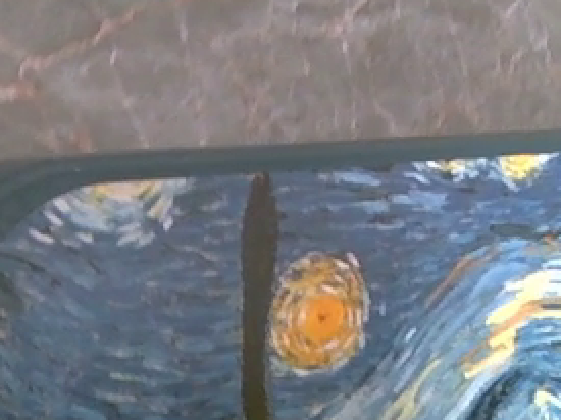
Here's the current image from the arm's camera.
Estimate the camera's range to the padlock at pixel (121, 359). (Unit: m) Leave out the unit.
0.068

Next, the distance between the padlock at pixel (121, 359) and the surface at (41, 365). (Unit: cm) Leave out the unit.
0.7

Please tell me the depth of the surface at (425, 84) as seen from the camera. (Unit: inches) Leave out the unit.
7.9

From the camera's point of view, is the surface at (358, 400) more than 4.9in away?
No.

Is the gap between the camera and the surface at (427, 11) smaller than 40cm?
Yes.

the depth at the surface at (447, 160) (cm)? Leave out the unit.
9.3

